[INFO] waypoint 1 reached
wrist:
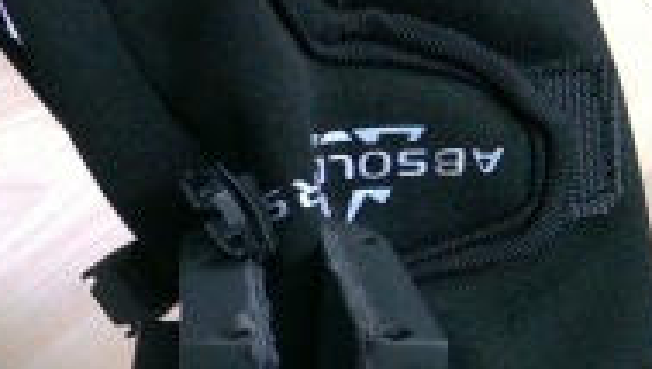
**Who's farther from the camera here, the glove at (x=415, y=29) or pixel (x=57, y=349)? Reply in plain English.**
Of the glove at (x=415, y=29) and pixel (x=57, y=349), the more distant from the viewpoint is pixel (x=57, y=349).

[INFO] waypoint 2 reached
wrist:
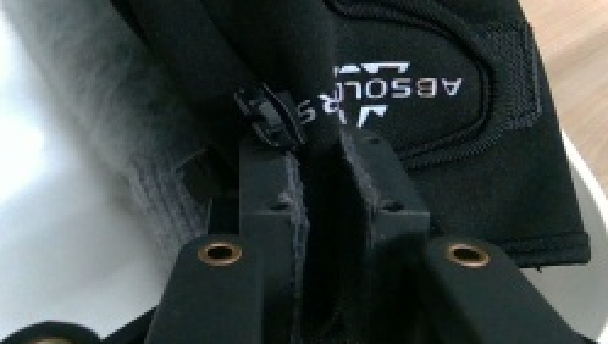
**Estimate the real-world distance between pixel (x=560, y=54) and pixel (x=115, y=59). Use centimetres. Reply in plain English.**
The actual distance between pixel (x=560, y=54) and pixel (x=115, y=59) is close to 27.6 cm.

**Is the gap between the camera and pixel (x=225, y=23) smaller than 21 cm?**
Yes.

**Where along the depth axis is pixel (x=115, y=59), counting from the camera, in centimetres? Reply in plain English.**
The distance between the lens and pixel (x=115, y=59) is 20.3 cm.

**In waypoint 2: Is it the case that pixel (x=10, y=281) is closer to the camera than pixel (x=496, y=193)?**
No.

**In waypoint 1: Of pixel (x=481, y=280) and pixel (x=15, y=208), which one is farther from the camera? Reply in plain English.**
Given pixel (x=15, y=208) and pixel (x=481, y=280), the farther one from the lens is pixel (x=15, y=208).

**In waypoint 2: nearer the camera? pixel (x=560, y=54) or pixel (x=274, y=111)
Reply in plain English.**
Of pixel (x=560, y=54) and pixel (x=274, y=111), the shallower in depth is pixel (x=274, y=111).

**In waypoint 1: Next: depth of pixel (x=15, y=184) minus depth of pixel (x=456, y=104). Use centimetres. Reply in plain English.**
Taking pixel (x=456, y=104) as the reference, pixel (x=15, y=184) is farther away by 14.9 cm.

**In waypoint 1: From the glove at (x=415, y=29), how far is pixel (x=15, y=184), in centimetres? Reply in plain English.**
The glove at (x=415, y=29) and pixel (x=15, y=184) are 19.6 cm apart.

